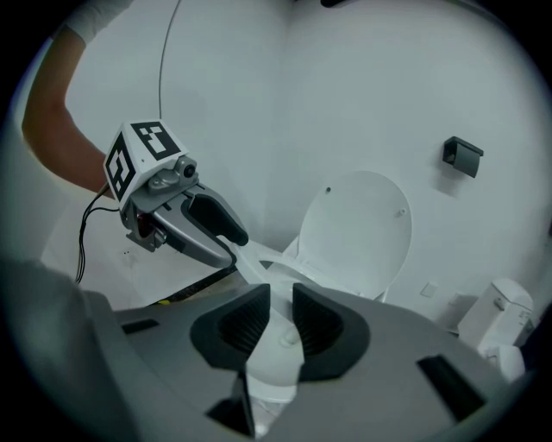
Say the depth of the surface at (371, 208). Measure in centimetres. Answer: 36.8 cm
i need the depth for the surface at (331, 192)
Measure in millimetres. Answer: 452 mm
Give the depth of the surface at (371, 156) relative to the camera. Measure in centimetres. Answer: 54.1 cm
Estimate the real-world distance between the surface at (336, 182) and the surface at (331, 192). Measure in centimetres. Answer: 4.2 cm
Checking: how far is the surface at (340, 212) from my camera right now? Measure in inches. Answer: 17.3 in
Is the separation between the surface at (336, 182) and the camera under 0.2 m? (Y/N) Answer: N
